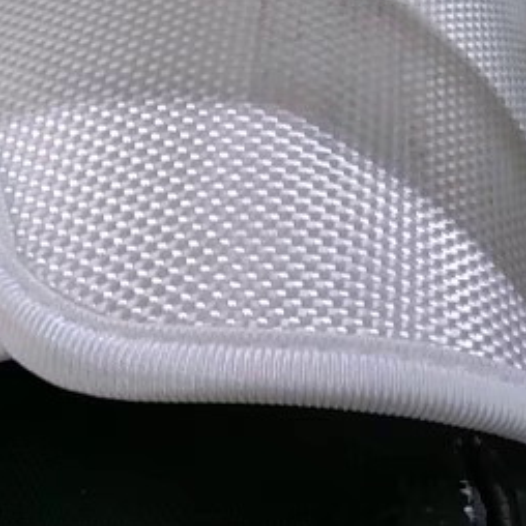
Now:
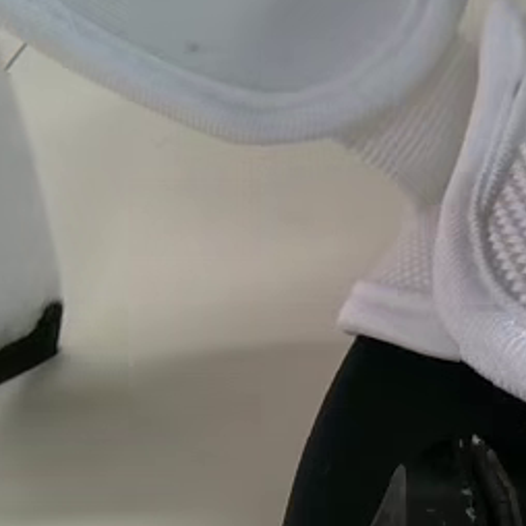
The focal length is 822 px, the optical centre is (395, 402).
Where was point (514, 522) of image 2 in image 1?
on the gripper
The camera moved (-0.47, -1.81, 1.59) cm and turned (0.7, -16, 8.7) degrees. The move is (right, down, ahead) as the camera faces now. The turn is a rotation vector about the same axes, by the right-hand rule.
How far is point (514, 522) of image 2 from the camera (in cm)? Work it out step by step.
Match in image 1: it moves with the camera, so can't triangulate
Depth ~ 7.2 cm
